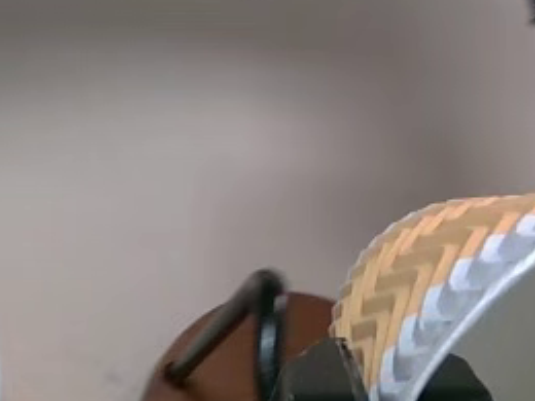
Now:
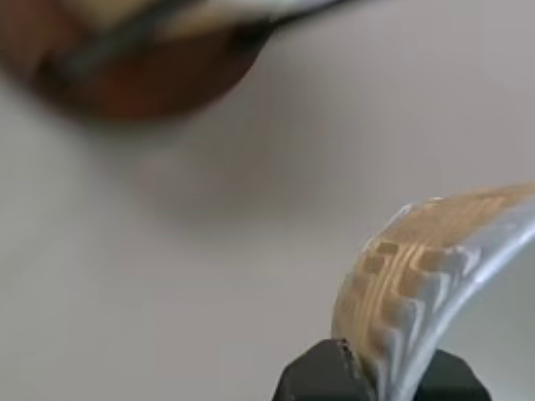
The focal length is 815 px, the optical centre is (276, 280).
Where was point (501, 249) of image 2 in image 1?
moved
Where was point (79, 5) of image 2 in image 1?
out of view
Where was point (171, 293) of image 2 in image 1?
out of view
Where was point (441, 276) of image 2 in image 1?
moved
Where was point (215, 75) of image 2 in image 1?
out of view
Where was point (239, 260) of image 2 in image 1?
out of view
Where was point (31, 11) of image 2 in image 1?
out of view
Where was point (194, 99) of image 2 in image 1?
out of view
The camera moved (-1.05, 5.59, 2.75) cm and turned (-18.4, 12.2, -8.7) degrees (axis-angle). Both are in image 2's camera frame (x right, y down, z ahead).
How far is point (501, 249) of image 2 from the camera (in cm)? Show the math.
In image 1: it moved, so can't triangulate
Depth ≈ 7.2 cm
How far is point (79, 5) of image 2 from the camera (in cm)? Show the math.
In image 1: out of view, so can't triangulate
Depth ≈ 23.0 cm
